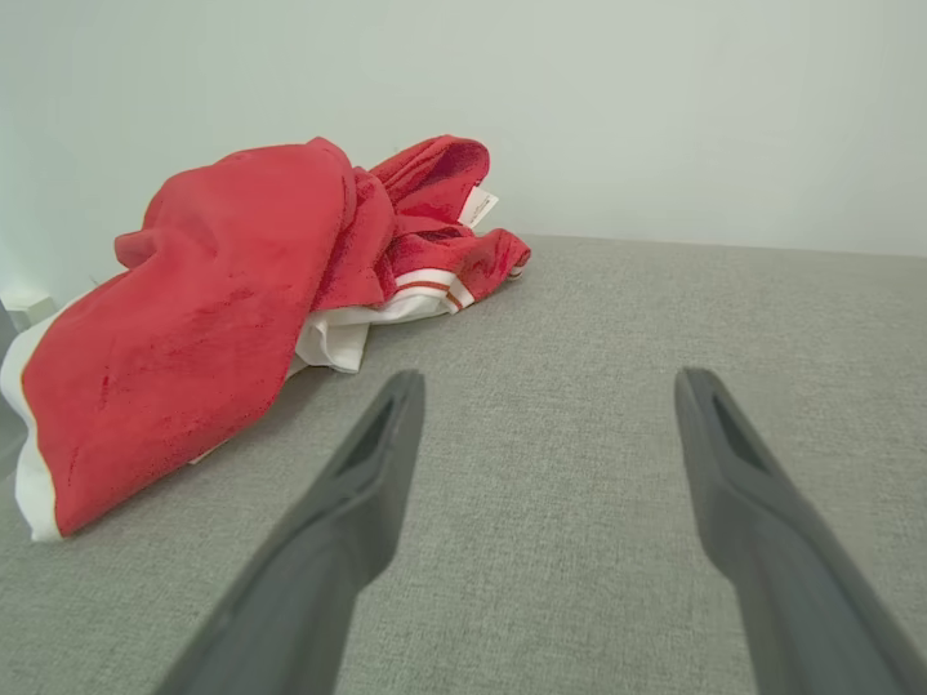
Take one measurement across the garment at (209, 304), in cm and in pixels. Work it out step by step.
Actual size ≈ 30.3 cm
Endpoints: (20, 413), (484, 147)
Size in the image = √((484 - 20)² + (413 - 147)²) = 535 px
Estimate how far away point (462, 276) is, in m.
0.39
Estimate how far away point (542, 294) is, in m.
0.41
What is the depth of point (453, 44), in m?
0.61
